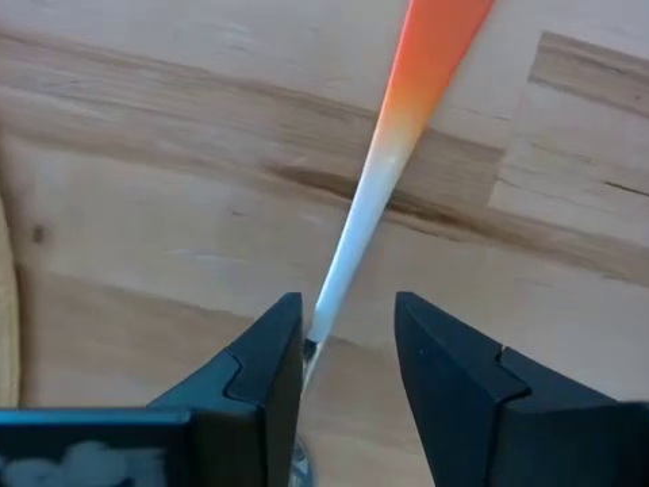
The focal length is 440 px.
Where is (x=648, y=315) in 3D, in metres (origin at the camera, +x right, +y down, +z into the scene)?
(0.082, 0.018, 0.112)

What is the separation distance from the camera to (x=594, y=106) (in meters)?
0.101

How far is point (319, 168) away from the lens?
0.104 meters

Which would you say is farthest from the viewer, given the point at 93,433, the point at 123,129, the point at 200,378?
the point at 123,129

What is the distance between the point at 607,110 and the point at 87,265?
0.428ft

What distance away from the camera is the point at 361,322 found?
11.2cm

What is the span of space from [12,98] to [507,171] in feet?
0.385

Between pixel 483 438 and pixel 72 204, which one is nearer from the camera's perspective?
pixel 483 438

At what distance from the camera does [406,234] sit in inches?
4.21

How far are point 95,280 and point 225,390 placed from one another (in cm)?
6.7

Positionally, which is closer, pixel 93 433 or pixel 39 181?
pixel 93 433

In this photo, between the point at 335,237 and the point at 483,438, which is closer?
the point at 483,438

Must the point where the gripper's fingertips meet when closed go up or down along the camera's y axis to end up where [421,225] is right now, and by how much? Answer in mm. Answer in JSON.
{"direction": "up", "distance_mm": 23}

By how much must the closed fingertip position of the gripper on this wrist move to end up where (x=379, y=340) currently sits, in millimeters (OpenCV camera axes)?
(5, 7, 4)

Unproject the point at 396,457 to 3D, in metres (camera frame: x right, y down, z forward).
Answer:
(0.020, 0.059, 0.121)

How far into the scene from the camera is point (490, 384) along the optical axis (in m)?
0.064

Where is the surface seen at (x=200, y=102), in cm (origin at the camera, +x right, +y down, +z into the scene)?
(-2.9, -3.3, 10.1)

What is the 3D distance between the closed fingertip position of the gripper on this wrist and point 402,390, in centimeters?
2.4

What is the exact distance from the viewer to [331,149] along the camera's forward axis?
0.339 ft

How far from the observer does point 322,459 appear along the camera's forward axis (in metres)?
0.121

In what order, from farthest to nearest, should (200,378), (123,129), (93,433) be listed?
(123,129), (200,378), (93,433)

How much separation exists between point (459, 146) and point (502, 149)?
0.010 m

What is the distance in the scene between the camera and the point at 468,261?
0.108 metres

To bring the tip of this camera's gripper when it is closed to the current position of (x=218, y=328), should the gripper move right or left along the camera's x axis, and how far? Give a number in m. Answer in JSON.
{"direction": "left", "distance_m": 0.036}

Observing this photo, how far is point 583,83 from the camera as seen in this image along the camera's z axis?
0.100 m

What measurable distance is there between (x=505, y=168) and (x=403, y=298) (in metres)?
0.039
